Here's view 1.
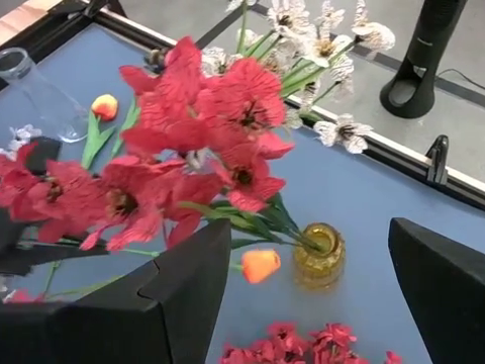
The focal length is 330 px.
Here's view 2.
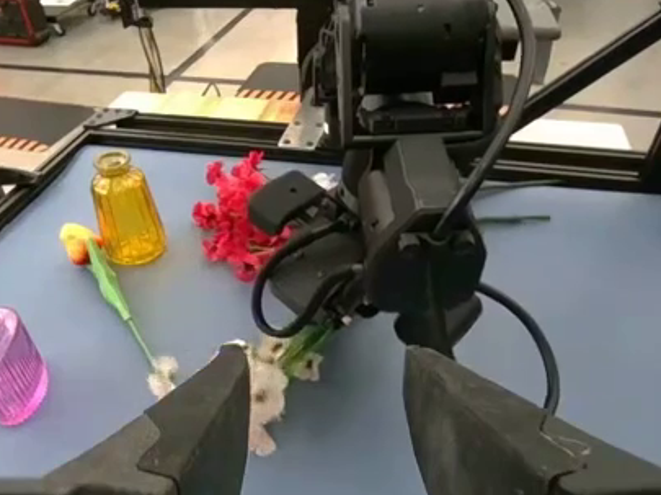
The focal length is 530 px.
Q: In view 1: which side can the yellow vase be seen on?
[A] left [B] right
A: [B]
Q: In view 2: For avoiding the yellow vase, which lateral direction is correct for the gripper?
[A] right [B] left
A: [A]
